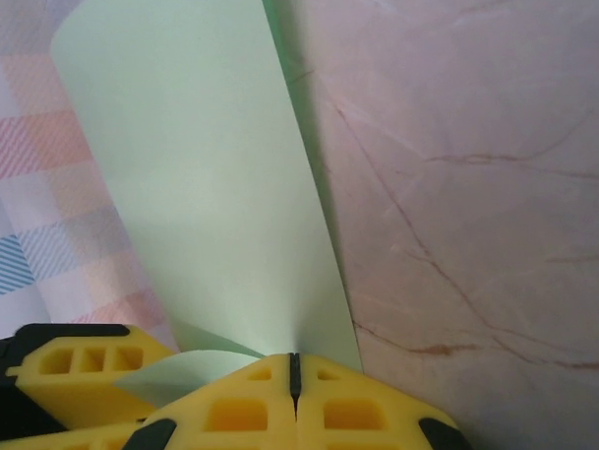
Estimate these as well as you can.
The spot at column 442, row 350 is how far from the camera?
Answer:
It's about 62 mm away.
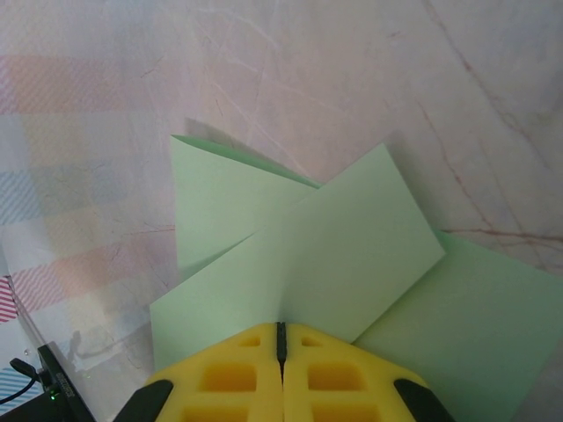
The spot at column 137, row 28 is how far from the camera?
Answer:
It's about 108 mm away.
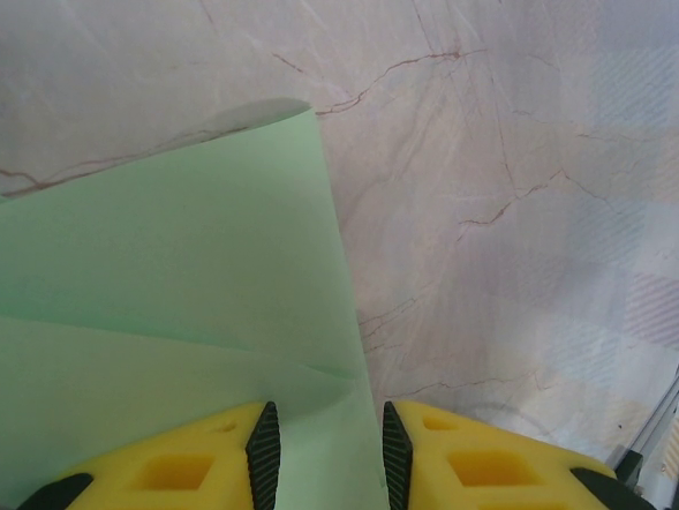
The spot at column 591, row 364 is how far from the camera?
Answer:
It's about 261 mm away.
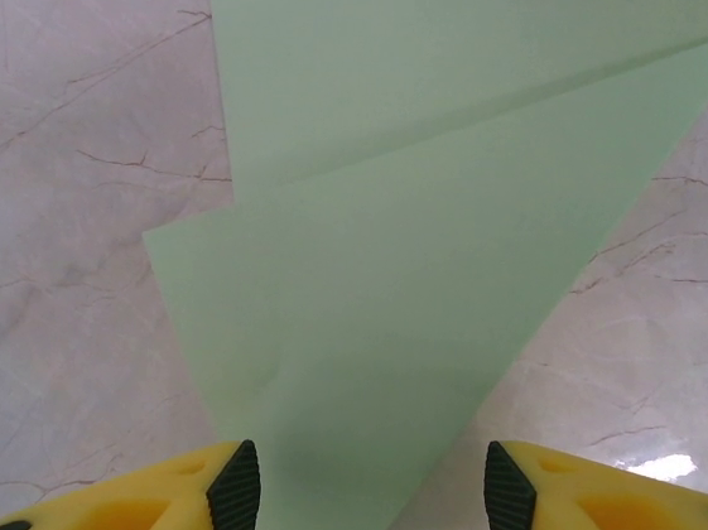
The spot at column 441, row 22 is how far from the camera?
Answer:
It's about 120 mm away.
